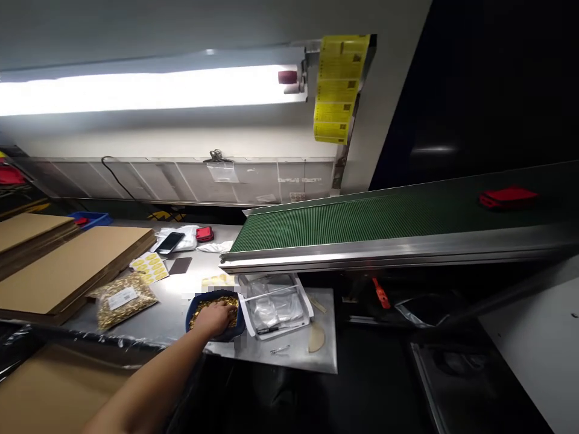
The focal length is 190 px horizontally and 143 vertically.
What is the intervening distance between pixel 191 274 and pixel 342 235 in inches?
26.63

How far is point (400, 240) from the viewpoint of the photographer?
0.469 metres

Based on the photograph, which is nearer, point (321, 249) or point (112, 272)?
point (321, 249)

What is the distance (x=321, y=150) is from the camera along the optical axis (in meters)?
0.665

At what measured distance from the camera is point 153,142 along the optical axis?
76.9 cm

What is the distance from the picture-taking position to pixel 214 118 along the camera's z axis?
0.668m

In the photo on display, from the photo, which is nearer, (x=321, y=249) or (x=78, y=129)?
(x=321, y=249)

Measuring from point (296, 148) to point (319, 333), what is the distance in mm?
814

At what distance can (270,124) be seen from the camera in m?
0.647

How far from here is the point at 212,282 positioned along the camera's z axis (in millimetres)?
768

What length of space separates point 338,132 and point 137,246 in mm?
1071

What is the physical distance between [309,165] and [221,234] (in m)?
0.671

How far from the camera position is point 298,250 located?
1.702 feet

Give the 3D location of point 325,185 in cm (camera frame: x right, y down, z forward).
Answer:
(15.1, -17.7, 78.1)

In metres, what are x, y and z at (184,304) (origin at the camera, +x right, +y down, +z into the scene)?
(-0.384, 0.425, 0.686)

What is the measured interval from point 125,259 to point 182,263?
26.6 cm

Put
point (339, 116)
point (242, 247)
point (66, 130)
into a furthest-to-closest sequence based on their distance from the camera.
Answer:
point (66, 130) > point (242, 247) > point (339, 116)

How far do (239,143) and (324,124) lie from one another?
369 millimetres

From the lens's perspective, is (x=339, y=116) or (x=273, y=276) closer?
(x=339, y=116)

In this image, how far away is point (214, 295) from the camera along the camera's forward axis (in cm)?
60.6

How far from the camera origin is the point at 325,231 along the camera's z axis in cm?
70.8

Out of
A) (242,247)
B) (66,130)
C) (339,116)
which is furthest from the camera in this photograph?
(66,130)

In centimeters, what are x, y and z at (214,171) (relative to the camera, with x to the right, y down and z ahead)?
(-31.9, -25.4, 79.1)
